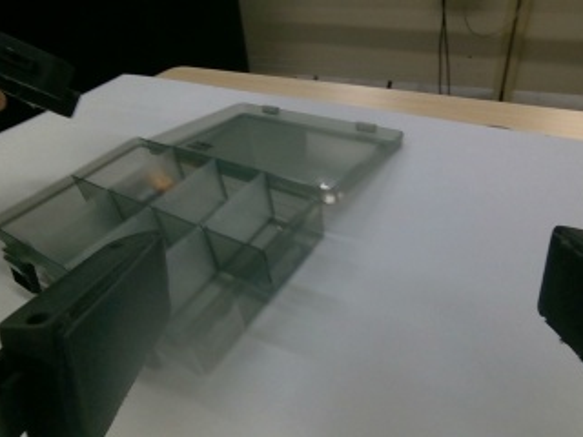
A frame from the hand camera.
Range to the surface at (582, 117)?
I'd say 39.7 cm.

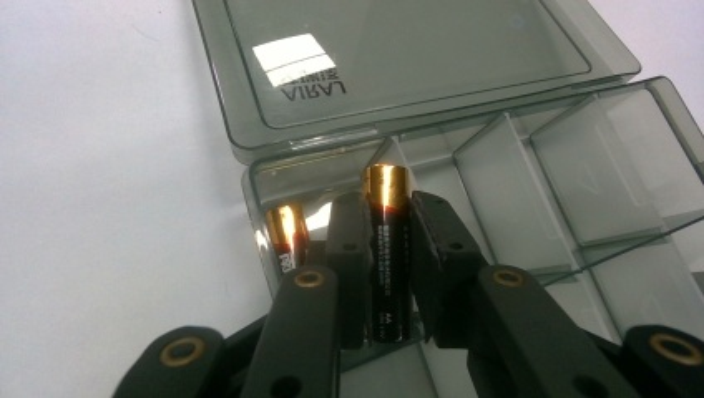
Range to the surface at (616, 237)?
I'd say 15.7 cm.

